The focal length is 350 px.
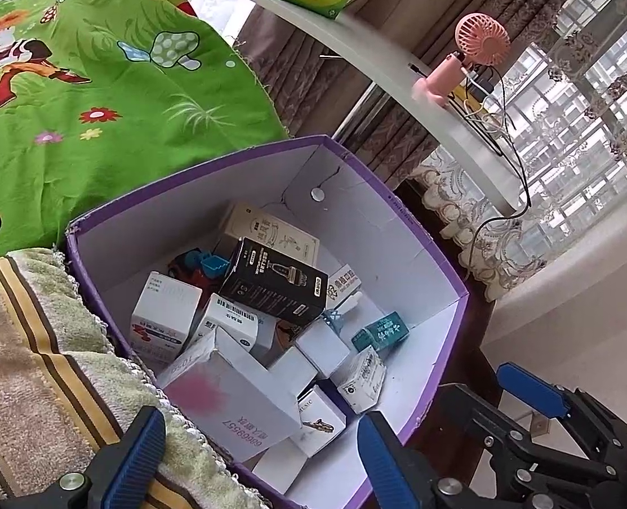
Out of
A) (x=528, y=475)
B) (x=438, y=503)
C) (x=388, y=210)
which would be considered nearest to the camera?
(x=438, y=503)

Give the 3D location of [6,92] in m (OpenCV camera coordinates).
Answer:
(-0.268, -0.175, 0.204)

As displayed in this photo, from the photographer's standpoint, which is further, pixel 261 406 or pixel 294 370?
pixel 294 370

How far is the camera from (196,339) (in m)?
0.220

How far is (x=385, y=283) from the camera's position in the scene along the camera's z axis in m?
0.419

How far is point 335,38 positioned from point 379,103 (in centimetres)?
35.6

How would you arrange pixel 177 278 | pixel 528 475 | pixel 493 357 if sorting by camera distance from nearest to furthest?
pixel 528 475
pixel 177 278
pixel 493 357

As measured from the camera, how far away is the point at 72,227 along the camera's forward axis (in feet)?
0.541

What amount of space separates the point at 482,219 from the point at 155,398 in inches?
63.95

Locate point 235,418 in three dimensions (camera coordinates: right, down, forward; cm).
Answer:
(-4.9, 10.6, 20.4)

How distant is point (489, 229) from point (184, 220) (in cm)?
149.3

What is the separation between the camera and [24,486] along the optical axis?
0.162 ft

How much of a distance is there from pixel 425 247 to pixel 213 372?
10.77 inches

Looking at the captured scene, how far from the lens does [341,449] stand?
0.853ft

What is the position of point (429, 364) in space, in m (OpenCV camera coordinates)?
(0.107, 0.094, 0.291)

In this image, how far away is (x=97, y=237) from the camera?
0.190 metres

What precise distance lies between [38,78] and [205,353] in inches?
12.72

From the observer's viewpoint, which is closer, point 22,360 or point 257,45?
point 22,360

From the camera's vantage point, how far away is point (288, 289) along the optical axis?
274 millimetres

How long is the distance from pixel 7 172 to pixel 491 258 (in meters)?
1.686

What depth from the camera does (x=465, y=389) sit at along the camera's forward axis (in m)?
0.153

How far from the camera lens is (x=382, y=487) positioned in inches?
3.15

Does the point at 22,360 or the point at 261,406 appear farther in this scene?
the point at 261,406
